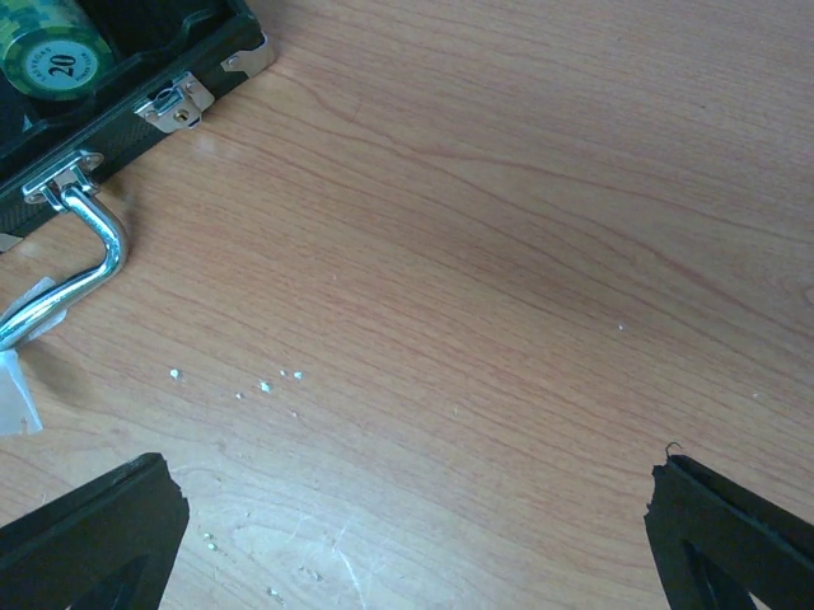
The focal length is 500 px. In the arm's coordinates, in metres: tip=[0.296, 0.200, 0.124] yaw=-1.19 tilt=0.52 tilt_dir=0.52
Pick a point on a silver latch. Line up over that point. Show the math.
Silver latch: pixel (176, 108)
Where the gripper would land: (436, 403)
Gap right in the picture ≈ -0.102 m
Gap up in the picture ≈ 0.117 m
Picture right, in the arm's axes = (cos(yaw), sin(yaw)) = (cos(-1.19), sin(-1.19)) = (0.372, -0.928)
Picture up, in the arm's axes = (-sin(yaw), cos(yaw)) = (0.928, 0.372)
Move = gap right × picture right + gap up × picture up = -0.102 × (0.372, -0.928) + 0.117 × (0.928, 0.372) = (0.071, 0.138) m
New position = tip + move = (0.296, 0.200) + (0.071, 0.138) = (0.367, 0.338) m
Length of the move = √(0.071² + 0.138²) = 0.155 m
Already lined up (within 0.02 m)? 0.155 ≥ 0.02, so no
